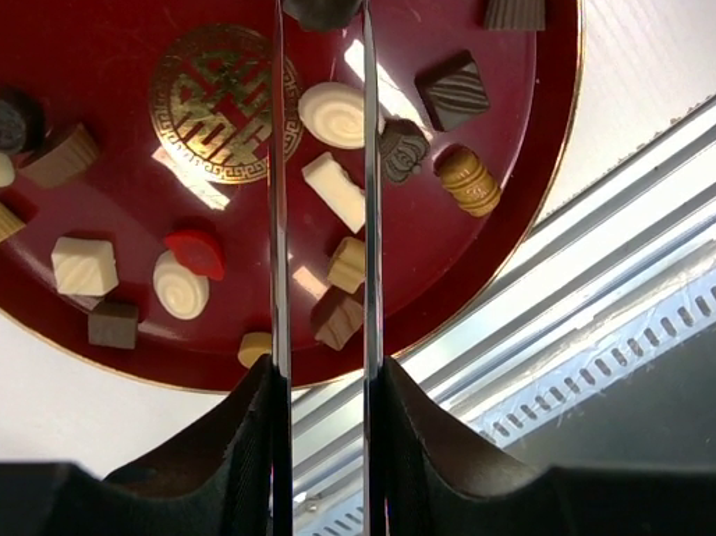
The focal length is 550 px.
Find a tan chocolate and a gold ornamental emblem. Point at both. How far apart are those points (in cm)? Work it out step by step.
Tan chocolate: at (70, 152), depth ~ 23.2 cm
Gold ornamental emblem: at (209, 96), depth ~ 24.3 cm
Offset in the image plane ~ 6.3 cm
Depth offset = 24.3 - 23.2 = 1.1 cm
Total distance = sqrt(offset in the image plane**2 + depth offset**2) = sqrt(6.3**2 + 1.1**2) = 6.4 cm
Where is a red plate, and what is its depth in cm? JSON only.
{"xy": [80, 38], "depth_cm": 22.8}
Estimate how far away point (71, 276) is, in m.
0.269
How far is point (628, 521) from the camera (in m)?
0.033
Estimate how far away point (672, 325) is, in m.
0.331
